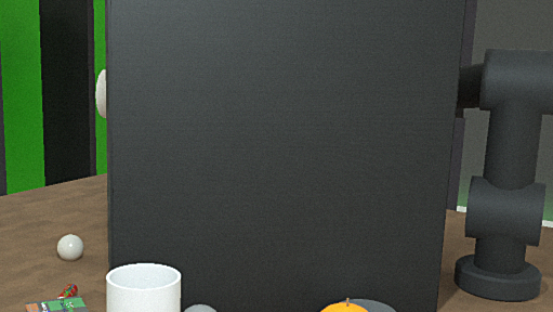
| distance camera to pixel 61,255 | 109.0 centimeters |
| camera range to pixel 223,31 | 81.8 centimeters |
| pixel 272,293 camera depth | 89.8 centimeters |
